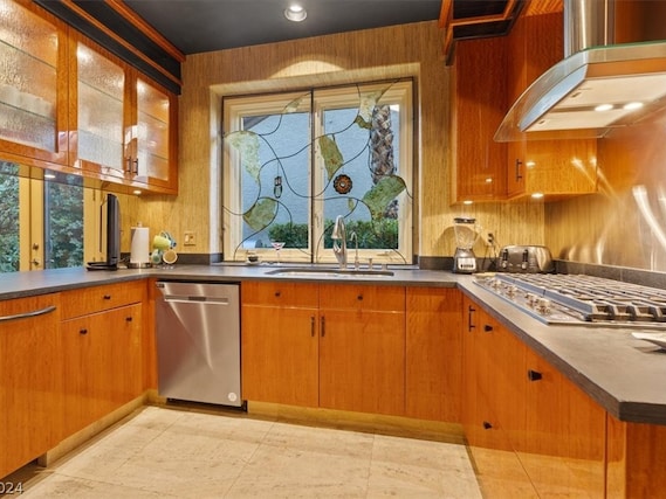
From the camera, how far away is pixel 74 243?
2.76m

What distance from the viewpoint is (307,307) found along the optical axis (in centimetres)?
220

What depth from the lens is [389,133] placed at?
285 centimetres

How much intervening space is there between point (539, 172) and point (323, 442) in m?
1.84

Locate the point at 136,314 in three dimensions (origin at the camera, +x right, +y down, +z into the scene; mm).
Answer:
(-1230, 409, 2312)

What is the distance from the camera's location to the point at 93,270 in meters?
2.45

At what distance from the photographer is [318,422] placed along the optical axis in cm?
226

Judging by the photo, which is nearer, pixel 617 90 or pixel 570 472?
pixel 570 472

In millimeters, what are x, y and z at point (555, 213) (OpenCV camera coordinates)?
(1380, -226, 2358)

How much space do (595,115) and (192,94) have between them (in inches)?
107

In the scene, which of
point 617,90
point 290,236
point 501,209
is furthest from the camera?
point 290,236

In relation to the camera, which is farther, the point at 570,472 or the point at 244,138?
the point at 244,138

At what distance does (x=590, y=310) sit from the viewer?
1.04 metres

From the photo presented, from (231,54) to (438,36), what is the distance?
154cm

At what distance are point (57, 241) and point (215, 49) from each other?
187 centimetres

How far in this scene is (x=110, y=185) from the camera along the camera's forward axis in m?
2.57

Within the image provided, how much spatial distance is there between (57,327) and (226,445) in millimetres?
1027

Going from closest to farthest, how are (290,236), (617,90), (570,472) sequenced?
1. (570,472)
2. (617,90)
3. (290,236)

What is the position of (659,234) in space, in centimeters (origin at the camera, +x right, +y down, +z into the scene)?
(131, -6, 153)

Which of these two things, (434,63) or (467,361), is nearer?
(467,361)

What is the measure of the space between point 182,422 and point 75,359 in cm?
72

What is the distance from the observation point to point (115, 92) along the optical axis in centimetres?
239

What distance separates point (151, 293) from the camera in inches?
94.9
